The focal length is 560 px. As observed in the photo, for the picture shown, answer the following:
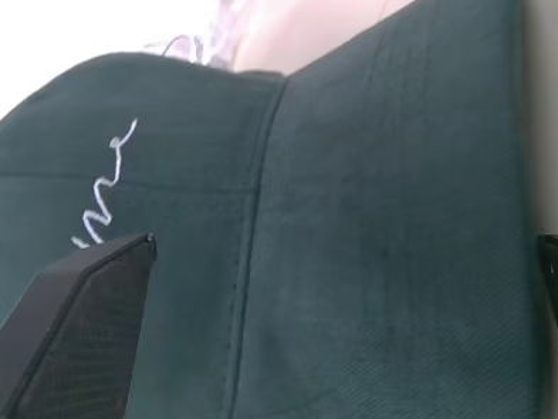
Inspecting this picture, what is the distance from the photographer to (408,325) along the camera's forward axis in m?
0.106

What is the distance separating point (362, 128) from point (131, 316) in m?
0.074

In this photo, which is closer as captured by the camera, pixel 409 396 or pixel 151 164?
pixel 409 396

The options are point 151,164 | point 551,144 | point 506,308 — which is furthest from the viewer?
point 151,164

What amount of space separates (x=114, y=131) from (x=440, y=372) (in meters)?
0.119

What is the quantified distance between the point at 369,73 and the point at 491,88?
47 mm

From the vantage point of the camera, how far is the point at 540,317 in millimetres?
94

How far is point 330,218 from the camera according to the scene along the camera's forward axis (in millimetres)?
132

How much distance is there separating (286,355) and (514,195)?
0.226 ft

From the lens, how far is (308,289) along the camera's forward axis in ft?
0.434

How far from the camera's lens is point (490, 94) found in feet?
0.343

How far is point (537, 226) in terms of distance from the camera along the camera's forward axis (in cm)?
12.5

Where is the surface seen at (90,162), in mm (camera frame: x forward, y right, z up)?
(164, -55, 14)

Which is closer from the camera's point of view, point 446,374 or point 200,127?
point 446,374

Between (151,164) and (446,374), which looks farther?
(151,164)

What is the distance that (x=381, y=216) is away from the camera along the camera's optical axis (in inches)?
4.64

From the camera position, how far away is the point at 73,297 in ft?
0.229

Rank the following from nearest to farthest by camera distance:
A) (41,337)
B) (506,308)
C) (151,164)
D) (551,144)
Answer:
1. (41,337)
2. (506,308)
3. (551,144)
4. (151,164)

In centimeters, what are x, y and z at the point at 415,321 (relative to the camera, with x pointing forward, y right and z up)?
(10.5, 2.6, -2.1)

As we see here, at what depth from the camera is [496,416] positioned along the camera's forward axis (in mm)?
93

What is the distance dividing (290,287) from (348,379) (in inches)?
1.12

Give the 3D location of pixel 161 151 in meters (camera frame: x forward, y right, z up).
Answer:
(0.166, -0.035, 0.017)

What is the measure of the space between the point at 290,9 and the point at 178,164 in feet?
0.734
